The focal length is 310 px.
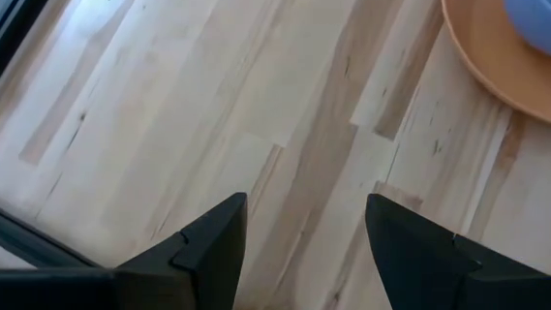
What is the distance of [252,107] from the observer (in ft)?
1.029

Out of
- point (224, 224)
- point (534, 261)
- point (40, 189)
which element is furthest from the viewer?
point (40, 189)

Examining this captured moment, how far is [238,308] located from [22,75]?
338mm

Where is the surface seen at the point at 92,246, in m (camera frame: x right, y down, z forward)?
(-0.176, 0.088, 0.305)

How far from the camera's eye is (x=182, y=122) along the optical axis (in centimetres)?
31.8

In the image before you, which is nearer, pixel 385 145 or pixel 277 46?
pixel 385 145

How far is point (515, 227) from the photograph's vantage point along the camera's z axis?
10.58 inches

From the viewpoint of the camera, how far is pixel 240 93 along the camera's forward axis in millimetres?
317

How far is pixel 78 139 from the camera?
32.7 centimetres

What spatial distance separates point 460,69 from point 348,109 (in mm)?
117

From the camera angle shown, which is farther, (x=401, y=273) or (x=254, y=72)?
(x=254, y=72)

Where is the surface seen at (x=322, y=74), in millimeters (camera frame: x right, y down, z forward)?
(48, -81, 312)

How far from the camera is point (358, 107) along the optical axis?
0.302m

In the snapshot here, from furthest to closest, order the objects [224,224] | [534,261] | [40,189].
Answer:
1. [40,189]
2. [534,261]
3. [224,224]

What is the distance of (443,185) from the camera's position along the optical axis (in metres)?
0.281

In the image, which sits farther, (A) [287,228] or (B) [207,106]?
(B) [207,106]

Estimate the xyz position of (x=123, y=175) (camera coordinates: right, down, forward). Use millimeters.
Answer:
(-151, 21, 315)

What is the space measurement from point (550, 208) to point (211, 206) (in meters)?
0.306

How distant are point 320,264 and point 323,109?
0.145 m

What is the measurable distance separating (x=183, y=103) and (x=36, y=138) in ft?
0.528

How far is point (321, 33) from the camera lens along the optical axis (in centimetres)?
32.0

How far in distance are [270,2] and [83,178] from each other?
265 millimetres

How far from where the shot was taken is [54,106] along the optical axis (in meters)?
0.337
